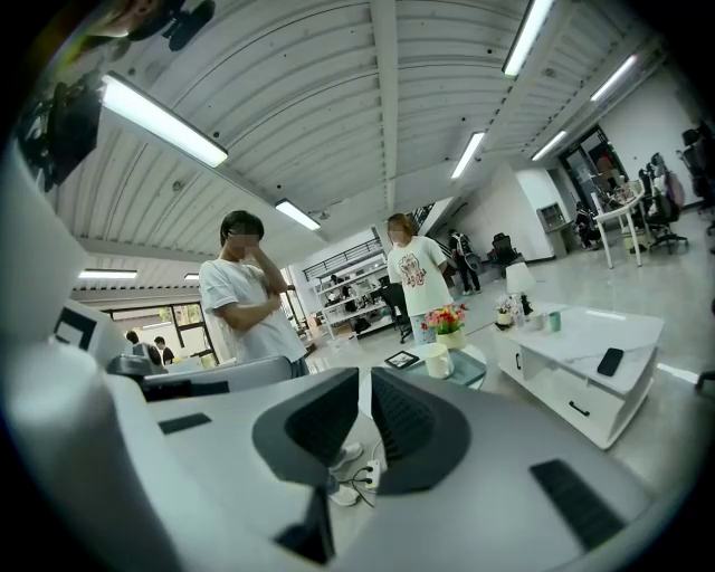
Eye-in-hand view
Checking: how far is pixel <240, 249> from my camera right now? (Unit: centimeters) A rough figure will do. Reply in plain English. Pixel <240, 249> sits about 70 cm away.
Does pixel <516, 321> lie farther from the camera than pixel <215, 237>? no
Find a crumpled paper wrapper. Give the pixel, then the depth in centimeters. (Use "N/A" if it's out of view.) N/A
